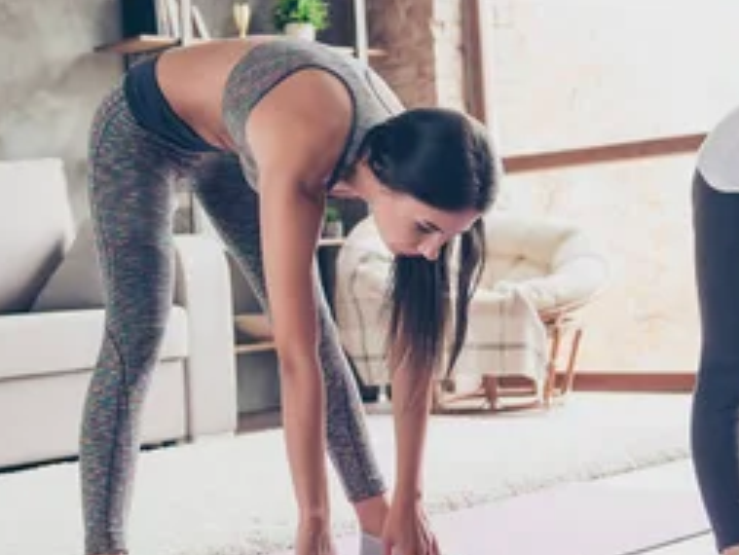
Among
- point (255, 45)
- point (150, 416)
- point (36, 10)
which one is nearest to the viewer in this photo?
point (255, 45)

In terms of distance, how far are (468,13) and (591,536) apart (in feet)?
11.7

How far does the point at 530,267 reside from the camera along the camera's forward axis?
519 cm

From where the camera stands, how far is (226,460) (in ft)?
12.4

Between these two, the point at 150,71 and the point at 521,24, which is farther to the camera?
the point at 521,24

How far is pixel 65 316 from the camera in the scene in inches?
161

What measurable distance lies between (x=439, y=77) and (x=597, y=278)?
121 centimetres

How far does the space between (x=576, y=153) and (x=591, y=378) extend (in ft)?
2.75

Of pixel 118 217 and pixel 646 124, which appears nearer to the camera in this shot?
pixel 118 217

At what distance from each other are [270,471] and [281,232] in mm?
1932

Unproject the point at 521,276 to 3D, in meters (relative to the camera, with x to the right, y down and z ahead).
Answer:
(0.53, -0.01, 5.19)

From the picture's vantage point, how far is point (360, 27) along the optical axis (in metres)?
5.68

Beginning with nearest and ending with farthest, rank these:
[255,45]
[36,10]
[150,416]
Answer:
[255,45] < [150,416] < [36,10]

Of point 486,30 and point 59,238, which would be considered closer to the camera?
point 59,238

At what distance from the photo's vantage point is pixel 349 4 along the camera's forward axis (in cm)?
590

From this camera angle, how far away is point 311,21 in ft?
18.4

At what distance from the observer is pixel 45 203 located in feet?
15.5

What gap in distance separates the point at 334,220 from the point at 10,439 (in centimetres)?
203

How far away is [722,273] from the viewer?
78.5 inches

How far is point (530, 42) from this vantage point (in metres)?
5.75

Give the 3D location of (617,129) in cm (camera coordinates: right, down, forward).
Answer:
(91, -54, 538)

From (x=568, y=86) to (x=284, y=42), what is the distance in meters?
3.77

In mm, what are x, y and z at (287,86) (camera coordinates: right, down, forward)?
(-99, -233, 1810)
